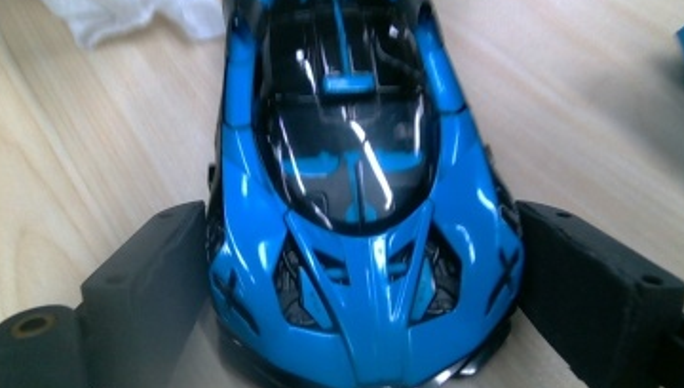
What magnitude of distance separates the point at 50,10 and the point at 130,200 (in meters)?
0.102

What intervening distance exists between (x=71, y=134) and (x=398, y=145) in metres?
0.107

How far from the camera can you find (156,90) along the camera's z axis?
0.137m

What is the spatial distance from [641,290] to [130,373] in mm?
76

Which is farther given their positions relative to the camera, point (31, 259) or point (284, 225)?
point (31, 259)

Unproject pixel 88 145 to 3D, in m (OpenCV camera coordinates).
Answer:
(-0.079, -0.015, 0.124)

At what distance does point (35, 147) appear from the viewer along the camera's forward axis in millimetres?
123

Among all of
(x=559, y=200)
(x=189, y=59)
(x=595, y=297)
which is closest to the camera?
(x=595, y=297)

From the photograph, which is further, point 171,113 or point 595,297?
point 171,113

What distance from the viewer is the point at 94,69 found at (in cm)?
14.1

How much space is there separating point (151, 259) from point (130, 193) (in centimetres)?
5.9

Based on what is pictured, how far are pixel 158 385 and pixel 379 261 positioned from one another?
4.3 centimetres

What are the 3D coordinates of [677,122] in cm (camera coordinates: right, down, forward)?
(10.8, -2.3, 13.8)

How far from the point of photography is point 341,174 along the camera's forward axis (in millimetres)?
77

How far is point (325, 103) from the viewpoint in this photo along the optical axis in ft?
0.264

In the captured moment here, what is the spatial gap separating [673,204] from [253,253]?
0.395 feet

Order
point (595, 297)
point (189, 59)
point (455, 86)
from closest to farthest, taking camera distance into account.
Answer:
point (595, 297) < point (455, 86) < point (189, 59)

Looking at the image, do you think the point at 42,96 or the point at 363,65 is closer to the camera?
the point at 363,65

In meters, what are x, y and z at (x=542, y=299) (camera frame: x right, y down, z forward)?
(0.038, 0.020, 0.081)

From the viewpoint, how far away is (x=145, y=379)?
6.3 cm

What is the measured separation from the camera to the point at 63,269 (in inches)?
4.06

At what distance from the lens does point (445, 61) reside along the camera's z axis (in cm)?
9.8

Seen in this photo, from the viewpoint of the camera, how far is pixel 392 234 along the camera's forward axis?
7.6 cm
